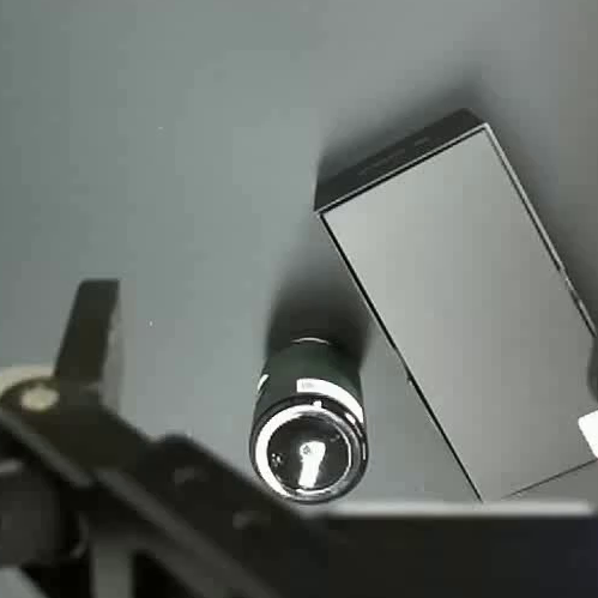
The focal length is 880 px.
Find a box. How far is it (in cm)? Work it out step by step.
Pixel: (426, 211)
Endpoints: (399, 353), (562, 266)
Size in the image = √((562 − 399)² + (353 − 266)²) = 185 px
Actual size ≈ 9.8 cm
Depth = focal length × actual size ÷ size in the image = 880 × 9.8 ÷ 185 = 46.6 cm
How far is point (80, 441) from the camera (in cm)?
10.5
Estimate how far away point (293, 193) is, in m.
0.556
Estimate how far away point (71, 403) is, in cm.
11.4
